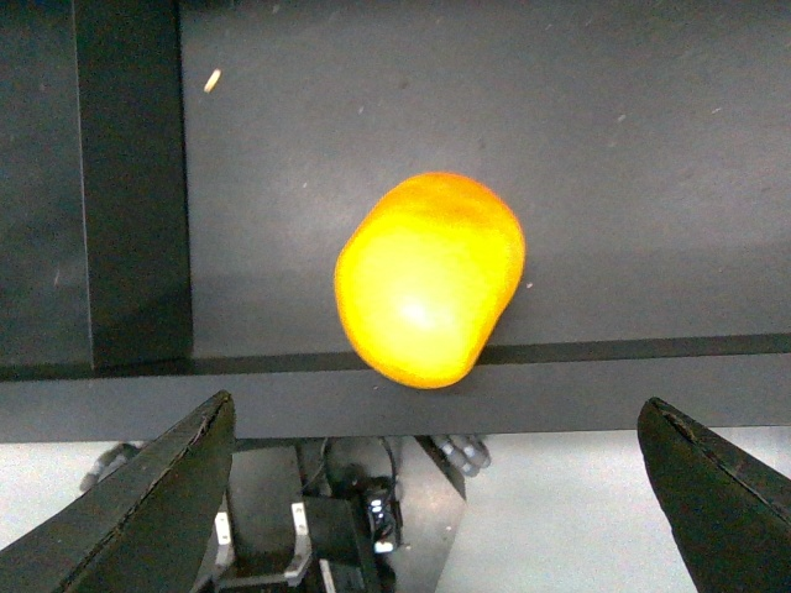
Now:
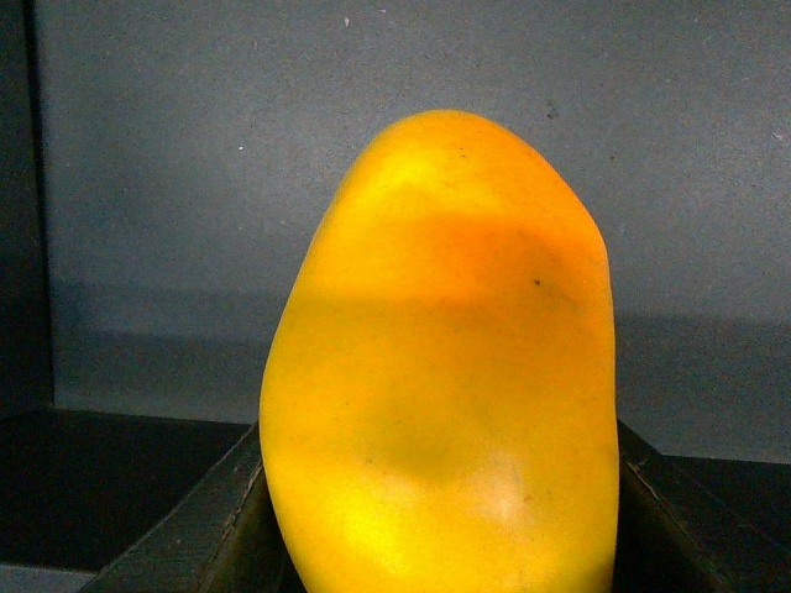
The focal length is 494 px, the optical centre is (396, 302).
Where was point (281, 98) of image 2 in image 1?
[323, 156]
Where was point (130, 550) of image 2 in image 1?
on the gripper
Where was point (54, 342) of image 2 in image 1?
[193, 316]
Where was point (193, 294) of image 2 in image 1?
[278, 275]
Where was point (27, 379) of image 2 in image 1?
[180, 337]
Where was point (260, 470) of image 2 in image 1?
on the gripper
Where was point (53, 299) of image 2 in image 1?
[193, 289]
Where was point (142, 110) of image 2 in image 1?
[244, 172]
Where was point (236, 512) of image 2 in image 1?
on the gripper
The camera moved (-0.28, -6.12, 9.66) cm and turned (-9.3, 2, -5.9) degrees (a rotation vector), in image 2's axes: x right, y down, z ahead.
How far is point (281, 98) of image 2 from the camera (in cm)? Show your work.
Match in image 1: (323, 156)
Lens distortion: small
Corrected for the turn = (323, 156) rotated by (9.3, -2, 5.9) degrees = (321, 54)
Shift in y = 54 - 98 = -44 px
Pixels from centre = 54 - 302 = -248 px
Depth = (focal length * move down - pixels from centre * move ahead) / shift = (494 * (-6.12) - (-248) * 9.66) / (-44) = (-3023.28 - (-2395.68)) / (-44) = -627.6 / (-44) = 14.3 cm
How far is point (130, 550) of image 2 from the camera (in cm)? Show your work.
Match in image 1: it moves with the camera, so can't triangulate
Depth by eye: about 6.1 cm
